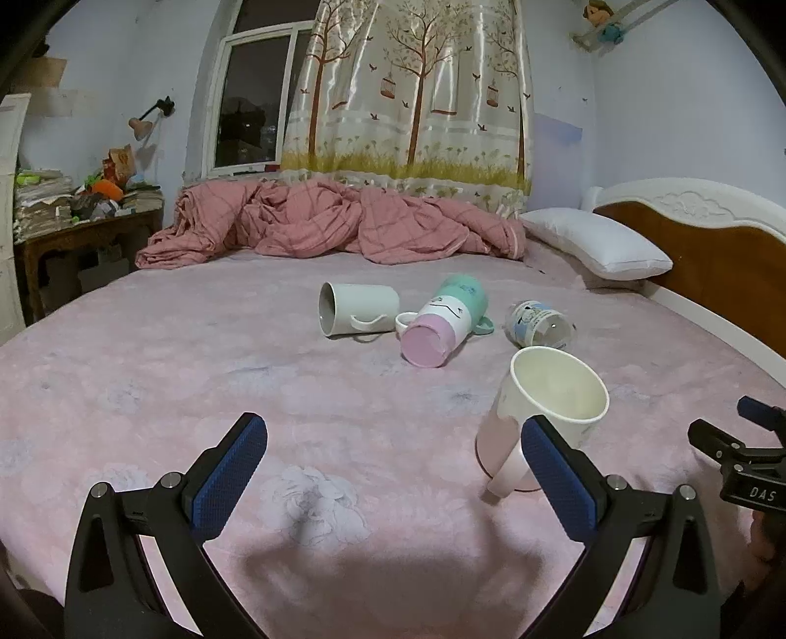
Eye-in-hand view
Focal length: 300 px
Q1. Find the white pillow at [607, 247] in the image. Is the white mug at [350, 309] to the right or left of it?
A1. left

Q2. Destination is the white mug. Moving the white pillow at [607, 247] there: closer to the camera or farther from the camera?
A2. closer

